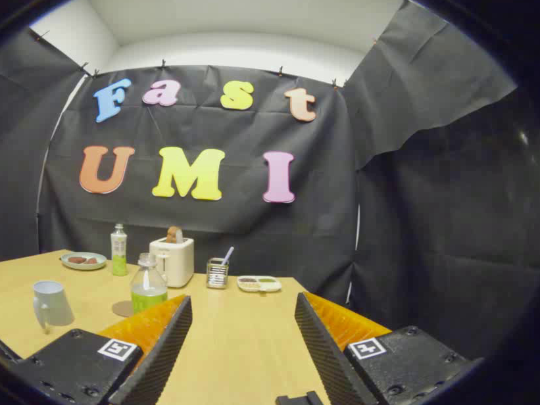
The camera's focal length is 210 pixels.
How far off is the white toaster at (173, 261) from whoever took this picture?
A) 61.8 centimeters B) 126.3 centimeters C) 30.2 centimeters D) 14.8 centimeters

A) 61.8 centimeters

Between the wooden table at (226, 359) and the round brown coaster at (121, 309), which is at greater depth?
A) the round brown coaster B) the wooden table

A) the round brown coaster

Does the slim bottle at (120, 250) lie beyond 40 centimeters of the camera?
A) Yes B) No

A) Yes

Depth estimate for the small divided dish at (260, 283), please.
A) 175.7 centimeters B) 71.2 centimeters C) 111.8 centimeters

B) 71.2 centimeters

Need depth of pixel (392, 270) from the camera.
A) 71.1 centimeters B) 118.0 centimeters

A) 71.1 centimeters

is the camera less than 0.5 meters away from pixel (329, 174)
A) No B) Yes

A) No

